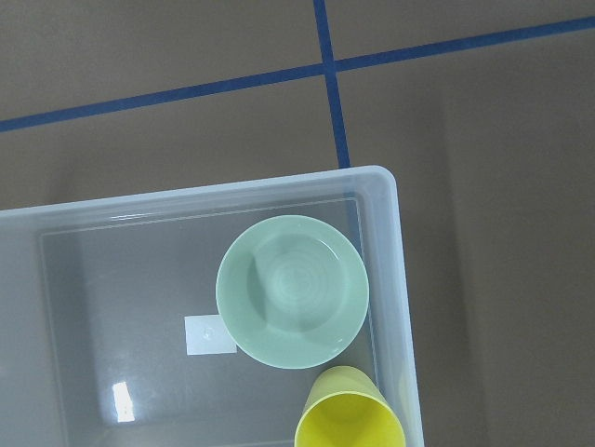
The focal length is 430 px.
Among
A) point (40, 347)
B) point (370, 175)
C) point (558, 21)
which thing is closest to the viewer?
point (370, 175)

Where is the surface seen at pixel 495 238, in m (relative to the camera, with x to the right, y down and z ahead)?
(0.171, 0.011, 0.374)

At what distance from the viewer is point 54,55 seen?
384 mm

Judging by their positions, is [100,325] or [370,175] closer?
[370,175]

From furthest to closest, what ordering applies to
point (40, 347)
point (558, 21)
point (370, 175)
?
point (40, 347) > point (558, 21) > point (370, 175)

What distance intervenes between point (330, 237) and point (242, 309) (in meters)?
0.096

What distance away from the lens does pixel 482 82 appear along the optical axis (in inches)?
14.57

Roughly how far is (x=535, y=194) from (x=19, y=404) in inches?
19.58

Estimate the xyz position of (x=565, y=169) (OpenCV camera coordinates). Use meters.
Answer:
(0.229, -0.048, 0.369)

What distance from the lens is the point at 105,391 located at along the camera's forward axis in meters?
0.390

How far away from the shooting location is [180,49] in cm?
38.0

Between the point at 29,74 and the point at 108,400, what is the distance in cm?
30.2

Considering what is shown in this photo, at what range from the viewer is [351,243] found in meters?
0.377

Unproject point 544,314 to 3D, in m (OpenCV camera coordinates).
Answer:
(0.213, 0.076, 0.374)

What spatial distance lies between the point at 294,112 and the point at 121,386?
0.951 ft

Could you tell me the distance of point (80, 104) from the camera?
1.262 feet

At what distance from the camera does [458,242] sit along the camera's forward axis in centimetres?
37.5

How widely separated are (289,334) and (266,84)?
8.56 inches

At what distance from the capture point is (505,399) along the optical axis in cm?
37.7

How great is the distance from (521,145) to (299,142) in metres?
0.190

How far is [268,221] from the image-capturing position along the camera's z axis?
359 mm

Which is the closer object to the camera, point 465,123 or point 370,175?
point 370,175

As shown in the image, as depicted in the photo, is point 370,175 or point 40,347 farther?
point 40,347
